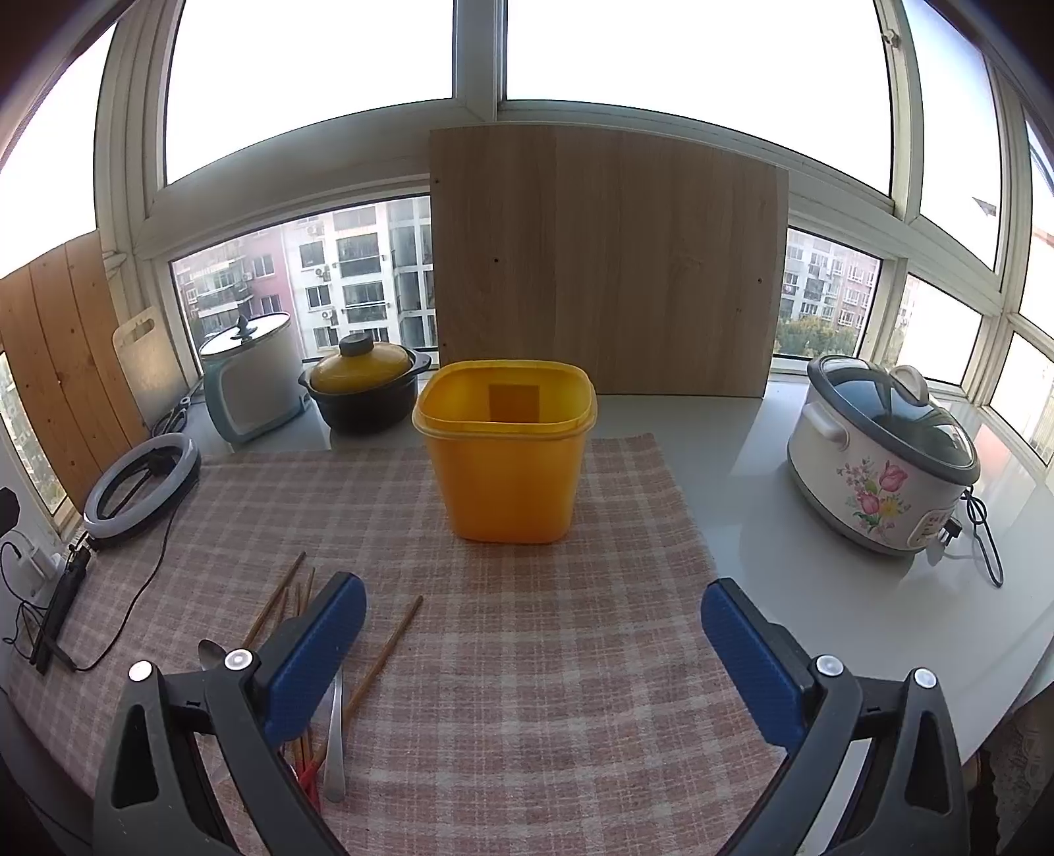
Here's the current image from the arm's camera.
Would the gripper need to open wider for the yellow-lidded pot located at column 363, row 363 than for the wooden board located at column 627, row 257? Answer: No
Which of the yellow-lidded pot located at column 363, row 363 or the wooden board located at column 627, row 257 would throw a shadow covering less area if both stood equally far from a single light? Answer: The yellow-lidded pot
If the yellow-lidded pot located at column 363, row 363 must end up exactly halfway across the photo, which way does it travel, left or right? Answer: Right
